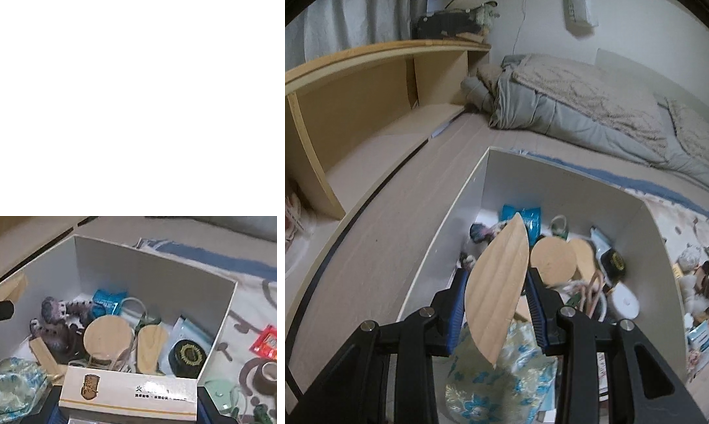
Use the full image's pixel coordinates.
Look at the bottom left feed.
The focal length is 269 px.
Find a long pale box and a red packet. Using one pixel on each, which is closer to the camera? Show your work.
Long pale box: at (130, 401), depth ≈ 10.0 cm
Red packet: at (275, 347), depth ≈ 35.1 cm
Compare the depths: 10.0 < 35.1
Closer to the camera: long pale box
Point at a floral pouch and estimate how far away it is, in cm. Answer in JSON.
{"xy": [2, 390], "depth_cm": 24.6}
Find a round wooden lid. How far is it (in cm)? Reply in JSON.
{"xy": [108, 340], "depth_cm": 34.9}
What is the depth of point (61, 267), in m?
0.403
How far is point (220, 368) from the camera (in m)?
0.350
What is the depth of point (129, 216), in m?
0.768
